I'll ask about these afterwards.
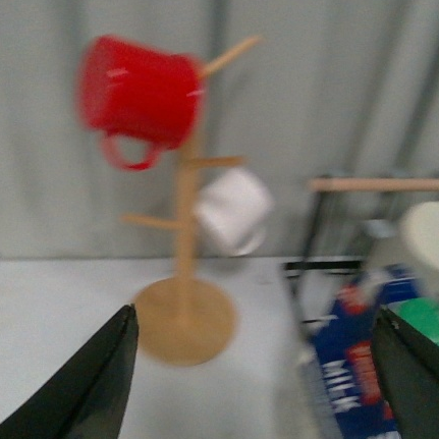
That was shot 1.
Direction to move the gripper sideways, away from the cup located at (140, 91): right.
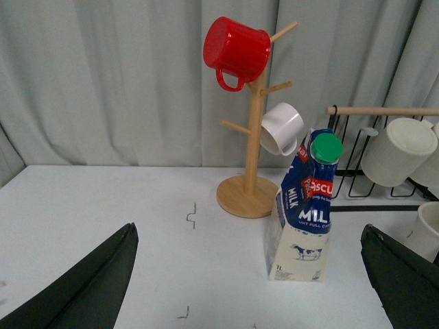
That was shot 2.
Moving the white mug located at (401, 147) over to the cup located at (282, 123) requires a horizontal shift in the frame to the left.
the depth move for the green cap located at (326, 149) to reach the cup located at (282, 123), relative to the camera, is farther
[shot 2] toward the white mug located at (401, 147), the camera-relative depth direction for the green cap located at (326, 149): farther
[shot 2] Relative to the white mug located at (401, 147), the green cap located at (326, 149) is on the left in the image.
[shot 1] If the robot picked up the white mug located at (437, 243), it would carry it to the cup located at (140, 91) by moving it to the left in the frame.
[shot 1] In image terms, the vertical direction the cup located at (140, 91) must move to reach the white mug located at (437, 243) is down.
